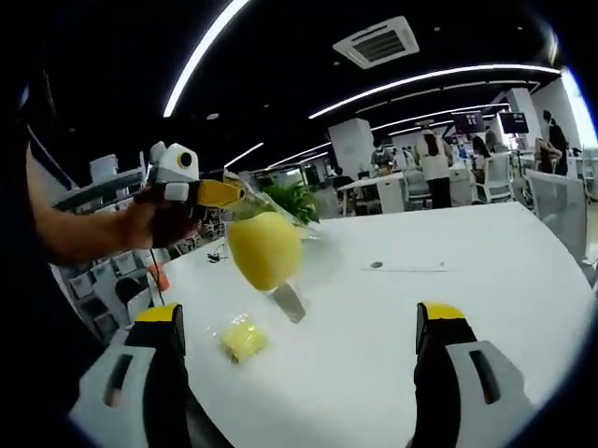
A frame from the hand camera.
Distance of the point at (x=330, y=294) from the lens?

51.2 centimeters

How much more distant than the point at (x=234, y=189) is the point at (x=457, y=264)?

21.4 centimeters

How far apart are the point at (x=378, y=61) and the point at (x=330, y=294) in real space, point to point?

278.3 centimeters

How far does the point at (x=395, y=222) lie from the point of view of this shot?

89.9 centimeters

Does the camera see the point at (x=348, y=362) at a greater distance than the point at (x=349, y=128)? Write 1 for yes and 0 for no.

0

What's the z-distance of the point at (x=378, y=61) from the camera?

178.4 centimeters

